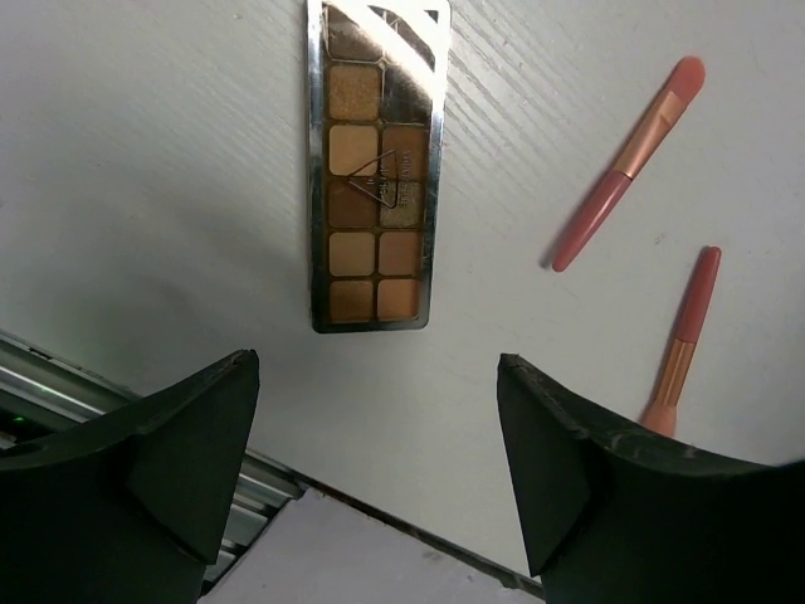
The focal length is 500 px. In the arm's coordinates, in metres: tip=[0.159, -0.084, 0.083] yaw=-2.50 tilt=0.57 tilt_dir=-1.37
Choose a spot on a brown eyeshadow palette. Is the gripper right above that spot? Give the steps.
Brown eyeshadow palette: pixel (379, 165)
Going straight down, the gripper lands at: (339, 290)
Error right in the image ≈ 0.018 m
Error up in the image ≈ 0.051 m
Image right, in the arm's axes = (cos(yaw), sin(yaw)) = (cos(-2.50), sin(-2.50)) = (-0.801, -0.598)
Image up, in the arm's axes = (-sin(yaw), cos(yaw)) = (0.598, -0.801)
Move = error right × image right + error up × image up = 0.018 × (-0.801, -0.598) + 0.051 × (0.598, -0.801) = (0.016, -0.052) m
Target = tip + move = (0.159, -0.084) + (0.016, -0.052) = (0.175, -0.136) m
Distance to move = √(0.016² + (-0.052)²) = 0.054 m
Lined up (within 0.02 m)? 0.054 ≥ 0.02, so no
